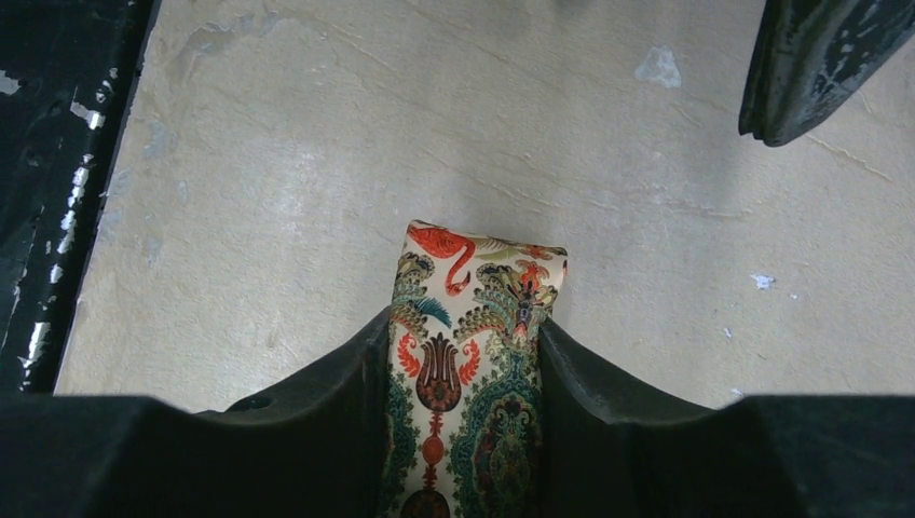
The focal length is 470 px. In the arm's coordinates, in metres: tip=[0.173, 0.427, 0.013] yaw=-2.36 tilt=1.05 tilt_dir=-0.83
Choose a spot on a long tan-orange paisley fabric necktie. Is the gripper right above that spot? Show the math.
Long tan-orange paisley fabric necktie: at (478, 283)
Going straight down, the gripper lands at: (461, 314)
Error right in the image: about 0.003 m
Error up in the image: about 0.007 m
Image right, in the arm's axes = (cos(yaw), sin(yaw)) = (cos(-2.36), sin(-2.36)) = (-0.710, -0.704)
Image up, in the arm's axes = (-sin(yaw), cos(yaw)) = (0.704, -0.710)
Move = error right * image right + error up * image up = 0.003 * (-0.710, -0.704) + 0.007 * (0.704, -0.710) = (0.003, -0.007) m
New position = tip + move = (0.173, 0.427) + (0.003, -0.007) = (0.176, 0.420) m
Distance to move = sqrt(0.003^2 + (-0.007)^2) = 0.008 m
Lined up (within 0.02 m)? 0.008 < 0.02, so yes
